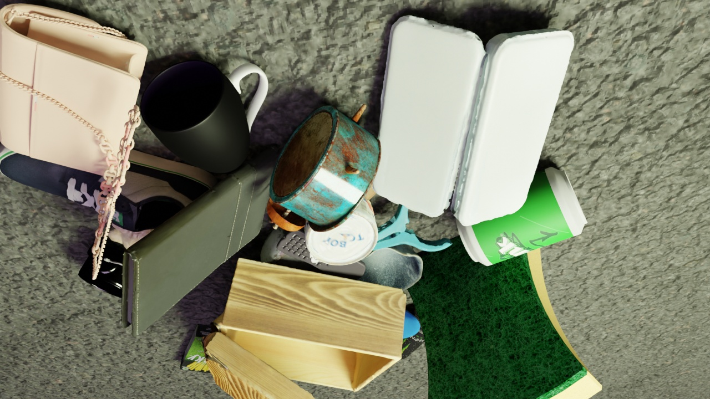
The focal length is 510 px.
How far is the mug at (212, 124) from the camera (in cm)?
50.6
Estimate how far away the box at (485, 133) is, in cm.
50.5
